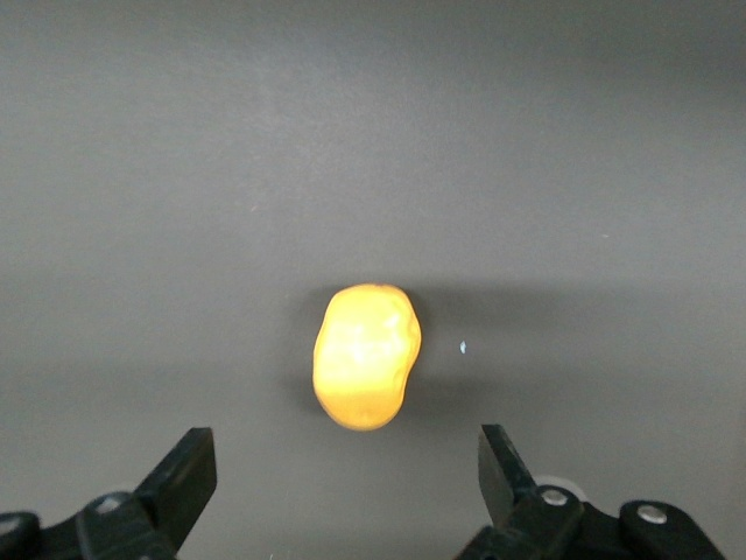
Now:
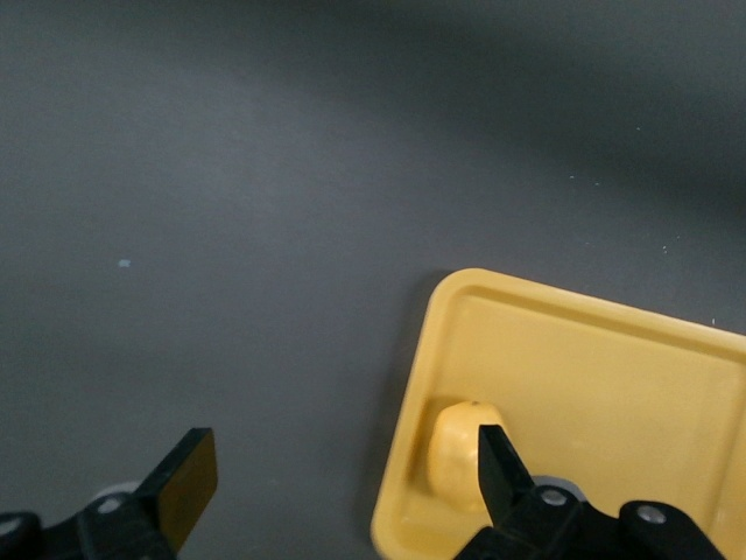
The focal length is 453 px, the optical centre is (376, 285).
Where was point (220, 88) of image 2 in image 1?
[555, 100]
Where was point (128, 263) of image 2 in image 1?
[469, 351]
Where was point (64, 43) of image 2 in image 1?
[337, 83]
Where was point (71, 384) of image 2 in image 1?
[420, 506]
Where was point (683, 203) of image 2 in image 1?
out of view
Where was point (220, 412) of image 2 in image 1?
[605, 502]
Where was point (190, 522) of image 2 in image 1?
on the gripper
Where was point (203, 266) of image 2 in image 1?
[564, 336]
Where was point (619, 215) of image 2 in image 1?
out of view
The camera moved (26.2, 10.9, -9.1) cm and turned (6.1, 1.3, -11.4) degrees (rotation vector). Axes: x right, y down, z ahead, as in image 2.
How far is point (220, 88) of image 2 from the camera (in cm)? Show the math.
Match in image 1: (555, 100)
Lens distortion: small
Without the rotation = (555, 100) rotated by (-6.1, -1.3, 11.4) degrees = (565, 191)
Disparity in x = 565 − 220 = 345 px
Pixels from centre = 565 − 376 = 189 px
Depth = (focal length × move right − pixels from centre × move ahead) / disparity = (453 × 26.2 − 189 × (-9.1)) / 345 = (11868.6 − (-1719.9)) / 345 = 13588.5 / 345 = 39.4 cm
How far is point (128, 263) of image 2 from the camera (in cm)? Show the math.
Match in image 1: (469, 351)
Lens distortion: small
Without the rotation = (469, 351) rotated by (-6.1, -1.3, 11.4) degrees = (440, 417)
Disparity in x = 440 − 128 = 312 px
Pixels from centre = 440 − 376 = 64 px
Depth = (focal length × move right − pixels from centre × move ahead) / disparity = (453 × 26.2 − 64 × (-9.1)) / 312 = (11868.6 − (-582.4)) / 312 = 12451 / 312 = 39.9 cm
